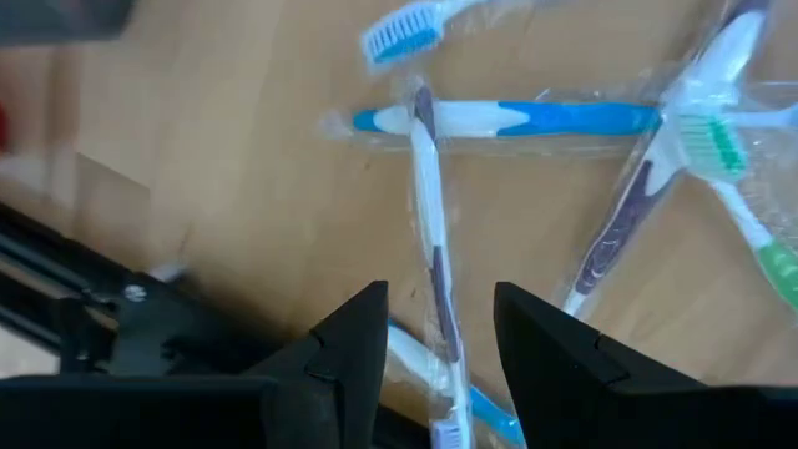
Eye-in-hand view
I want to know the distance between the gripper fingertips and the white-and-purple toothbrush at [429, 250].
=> ~61 millimeters.
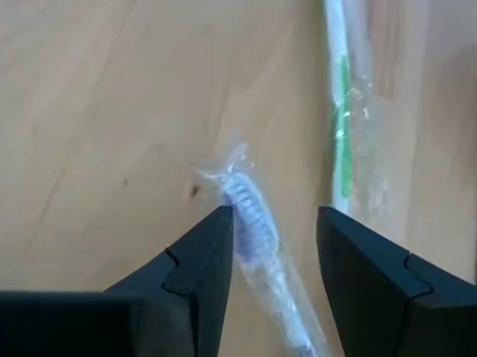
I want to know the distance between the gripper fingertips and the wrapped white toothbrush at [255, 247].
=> ~27 millimeters.
